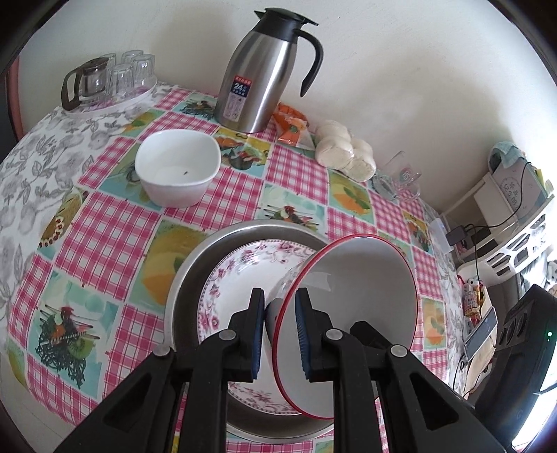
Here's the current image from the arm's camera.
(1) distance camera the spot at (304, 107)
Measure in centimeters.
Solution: Roughly 49.2 centimeters.
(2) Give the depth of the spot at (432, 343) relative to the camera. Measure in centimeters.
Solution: Roughly 32.6 centimeters from the viewpoint.
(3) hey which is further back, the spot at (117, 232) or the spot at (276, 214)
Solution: The more distant is the spot at (276, 214).
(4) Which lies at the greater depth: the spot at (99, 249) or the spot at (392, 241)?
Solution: It's the spot at (392, 241).
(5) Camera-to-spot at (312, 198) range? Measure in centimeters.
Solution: Depth: 37.6 centimeters.
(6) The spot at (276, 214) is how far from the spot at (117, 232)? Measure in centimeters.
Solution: About 23.2 centimeters, straight-line.
